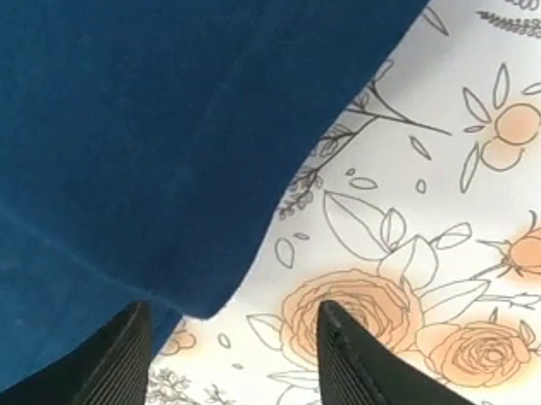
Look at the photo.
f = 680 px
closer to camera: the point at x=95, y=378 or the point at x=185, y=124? The point at x=95, y=378
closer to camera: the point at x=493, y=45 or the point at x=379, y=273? The point at x=493, y=45
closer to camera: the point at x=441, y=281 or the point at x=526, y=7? The point at x=526, y=7
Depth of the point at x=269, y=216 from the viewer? 16.2 cm
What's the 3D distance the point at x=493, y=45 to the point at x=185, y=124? 7.0 cm
